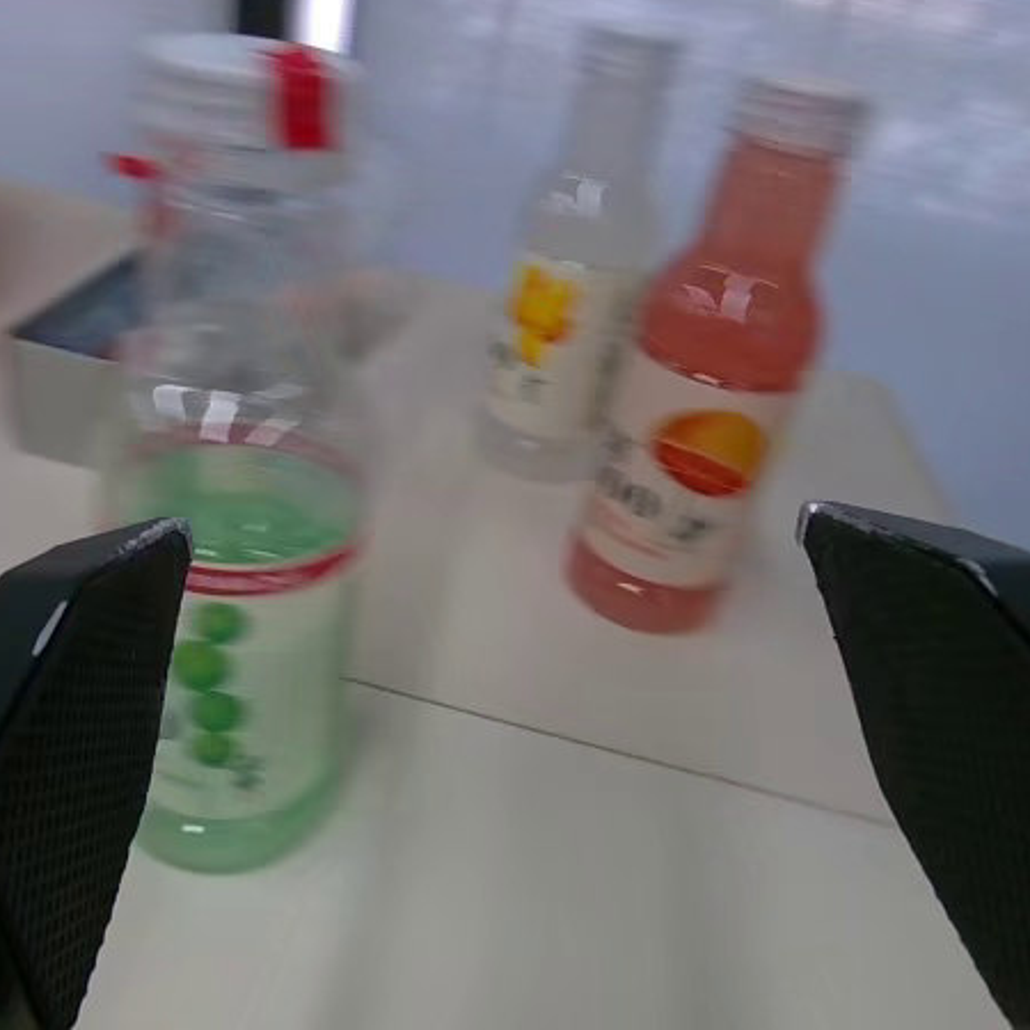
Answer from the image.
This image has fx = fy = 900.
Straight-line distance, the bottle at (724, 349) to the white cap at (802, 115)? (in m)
Around 0.075 metres.
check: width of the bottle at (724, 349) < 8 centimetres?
yes
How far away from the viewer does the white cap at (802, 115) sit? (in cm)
Looks like 26.9 centimetres.
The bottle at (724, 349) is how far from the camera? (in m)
Depth: 0.300 metres.
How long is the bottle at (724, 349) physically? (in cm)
around 19.5 centimetres
